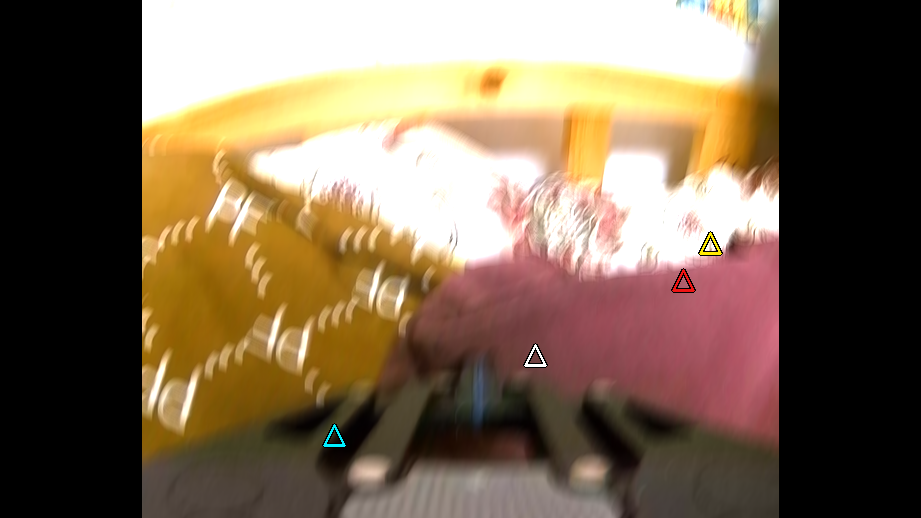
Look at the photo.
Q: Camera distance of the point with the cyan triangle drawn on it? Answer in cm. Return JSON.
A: {"estimate_cm": 7.0}
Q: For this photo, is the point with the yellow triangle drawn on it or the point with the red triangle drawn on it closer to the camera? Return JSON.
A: {"estimate": "point with the red triangle drawn on it"}
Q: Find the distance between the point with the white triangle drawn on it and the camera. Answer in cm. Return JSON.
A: {"estimate_cm": 19.1}
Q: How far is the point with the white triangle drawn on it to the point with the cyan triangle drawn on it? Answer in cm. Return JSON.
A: {"estimate_cm": 13.8}
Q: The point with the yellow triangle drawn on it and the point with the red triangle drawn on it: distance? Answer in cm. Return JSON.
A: {"estimate_cm": 12.1}
